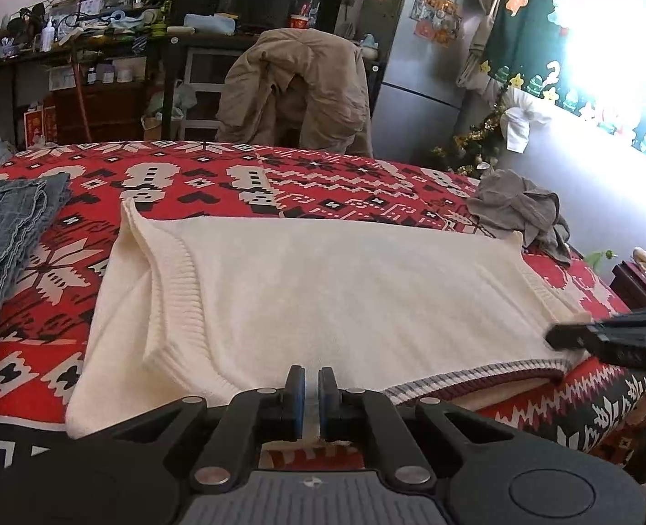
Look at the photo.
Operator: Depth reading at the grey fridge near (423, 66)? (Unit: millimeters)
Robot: 1460
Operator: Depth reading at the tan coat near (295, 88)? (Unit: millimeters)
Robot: 1036
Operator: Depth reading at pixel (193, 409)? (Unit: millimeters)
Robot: 80
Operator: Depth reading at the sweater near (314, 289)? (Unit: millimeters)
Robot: 230
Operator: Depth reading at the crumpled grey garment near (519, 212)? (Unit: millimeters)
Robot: 469
